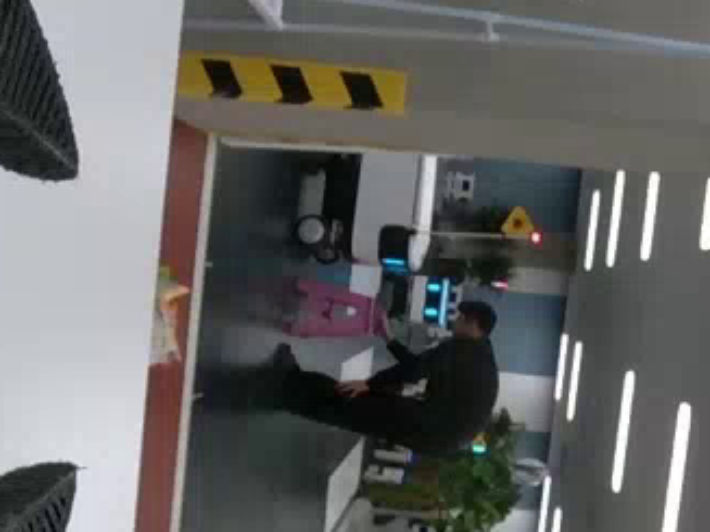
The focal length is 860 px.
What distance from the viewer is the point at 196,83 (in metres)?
2.344

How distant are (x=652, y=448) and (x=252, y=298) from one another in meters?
4.862

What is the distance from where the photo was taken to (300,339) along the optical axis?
5.236 m

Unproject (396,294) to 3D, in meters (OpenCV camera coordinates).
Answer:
(0.450, 0.315, 9.240)

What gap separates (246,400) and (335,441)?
116.97 inches

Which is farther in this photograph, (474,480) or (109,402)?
(474,480)

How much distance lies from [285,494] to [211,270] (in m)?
2.290

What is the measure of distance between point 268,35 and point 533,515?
913.8cm

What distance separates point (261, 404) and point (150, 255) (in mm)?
3858

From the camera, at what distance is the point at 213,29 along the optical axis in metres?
2.278

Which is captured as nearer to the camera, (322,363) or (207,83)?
(207,83)

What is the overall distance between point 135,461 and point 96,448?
0.241 feet

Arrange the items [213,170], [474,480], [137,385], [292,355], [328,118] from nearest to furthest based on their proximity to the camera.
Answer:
[137,385], [328,118], [213,170], [292,355], [474,480]

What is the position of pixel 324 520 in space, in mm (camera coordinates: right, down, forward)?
(-242, 2038, 6730)

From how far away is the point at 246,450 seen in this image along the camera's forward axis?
421.7 cm

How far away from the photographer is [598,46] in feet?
6.749

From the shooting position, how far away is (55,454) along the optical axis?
532 millimetres

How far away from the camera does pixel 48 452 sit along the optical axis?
52.3 cm

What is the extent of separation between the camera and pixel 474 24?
2160 millimetres

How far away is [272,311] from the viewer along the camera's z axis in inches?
176.61

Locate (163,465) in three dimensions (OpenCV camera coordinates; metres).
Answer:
(-0.691, 0.727, 3.078)

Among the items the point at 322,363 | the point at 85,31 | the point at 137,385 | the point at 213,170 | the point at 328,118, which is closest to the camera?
the point at 85,31

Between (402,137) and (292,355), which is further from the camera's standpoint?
(292,355)
